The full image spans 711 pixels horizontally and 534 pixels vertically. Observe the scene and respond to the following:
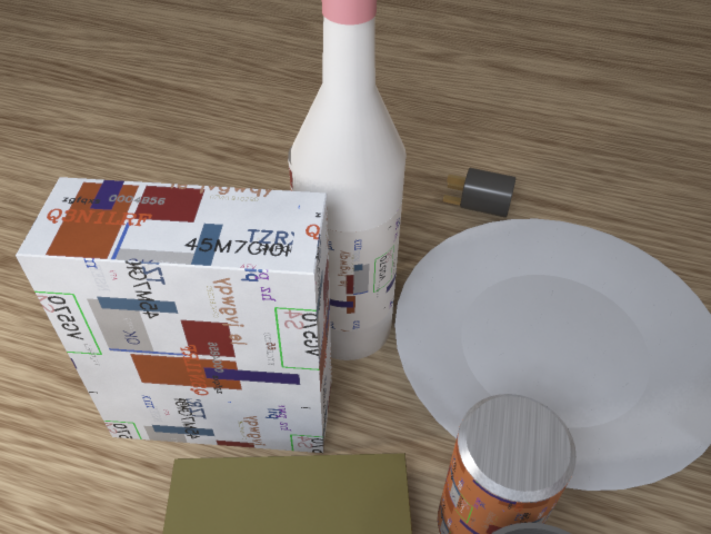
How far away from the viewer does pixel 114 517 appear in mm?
467

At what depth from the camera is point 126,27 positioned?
914 millimetres

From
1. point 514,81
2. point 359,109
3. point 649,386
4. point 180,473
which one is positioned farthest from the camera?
point 514,81

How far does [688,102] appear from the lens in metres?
0.811

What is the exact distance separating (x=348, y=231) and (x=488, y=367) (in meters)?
0.186

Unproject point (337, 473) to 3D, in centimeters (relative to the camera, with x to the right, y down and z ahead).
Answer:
(-1.2, 13.5, 44.1)

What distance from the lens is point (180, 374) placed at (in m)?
0.434

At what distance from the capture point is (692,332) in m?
0.562

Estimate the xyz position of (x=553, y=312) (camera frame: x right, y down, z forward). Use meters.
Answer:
(0.174, 0.039, 0.588)

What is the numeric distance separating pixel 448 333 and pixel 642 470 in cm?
17.8

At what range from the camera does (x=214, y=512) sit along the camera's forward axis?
423 mm

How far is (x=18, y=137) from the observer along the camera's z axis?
2.460 ft

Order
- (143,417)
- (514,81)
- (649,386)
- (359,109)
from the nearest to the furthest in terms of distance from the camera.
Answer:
(359,109) → (143,417) → (649,386) → (514,81)

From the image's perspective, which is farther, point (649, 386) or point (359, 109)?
point (649, 386)

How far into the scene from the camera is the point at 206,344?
0.406 m

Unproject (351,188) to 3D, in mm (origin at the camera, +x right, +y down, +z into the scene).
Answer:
(-2, -49, 418)

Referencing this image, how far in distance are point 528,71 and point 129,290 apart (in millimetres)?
645

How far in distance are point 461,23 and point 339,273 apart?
589mm

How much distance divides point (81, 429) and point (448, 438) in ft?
0.915

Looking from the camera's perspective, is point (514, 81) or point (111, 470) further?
point (514, 81)

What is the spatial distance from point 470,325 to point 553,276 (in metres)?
0.100

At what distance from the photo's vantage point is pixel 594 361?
1.820 feet

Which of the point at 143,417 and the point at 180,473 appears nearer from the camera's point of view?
the point at 180,473
